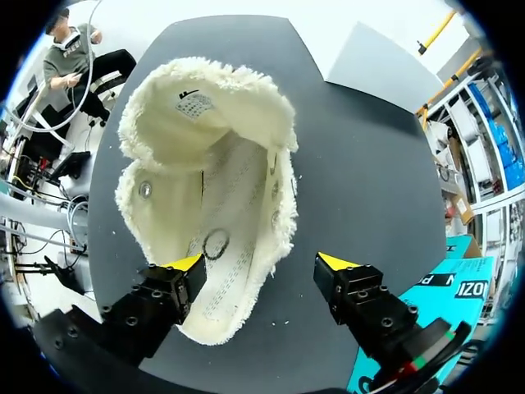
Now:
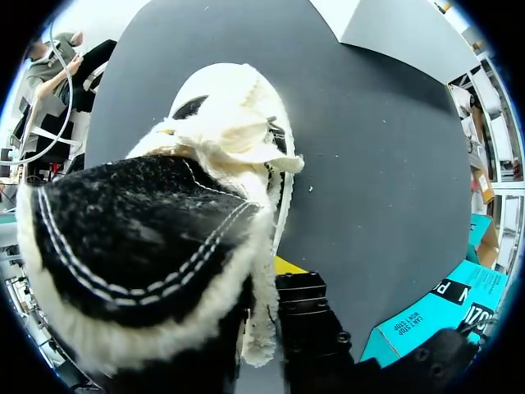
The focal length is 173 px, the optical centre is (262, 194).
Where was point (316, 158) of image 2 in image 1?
[306, 161]
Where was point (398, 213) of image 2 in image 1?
[374, 210]
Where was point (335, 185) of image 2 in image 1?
[321, 181]
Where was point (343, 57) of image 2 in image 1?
[328, 93]
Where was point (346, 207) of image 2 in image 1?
[330, 199]
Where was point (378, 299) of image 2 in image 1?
hidden
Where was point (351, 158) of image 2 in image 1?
[332, 163]
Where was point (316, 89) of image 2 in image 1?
[308, 115]
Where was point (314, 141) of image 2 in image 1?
[305, 149]
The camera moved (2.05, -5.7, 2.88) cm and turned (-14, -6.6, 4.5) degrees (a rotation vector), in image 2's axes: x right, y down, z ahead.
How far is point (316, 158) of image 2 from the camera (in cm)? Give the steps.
In image 1: (306, 161)
Lens distortion: small
With the camera's turn undone = (306, 161) rotated by (14, 6.6, -4.5) degrees = (328, 107)
Shift in y = 107 - 158 = -51 px
Pixels from centre = 107 - 194 = -87 px
Depth = (focal length * move down - pixels from centre * move ahead) / shift = (173 * (-5.7) - (-87) * 2.88) / (-51) = (-986.1 - (-250.56)) / (-51) = -735.54 / (-51) = 14.4 cm
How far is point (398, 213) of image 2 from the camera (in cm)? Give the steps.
In image 1: (374, 210)
Lens distortion: too large to triangulate
Depth by eye ~ 14.3 cm
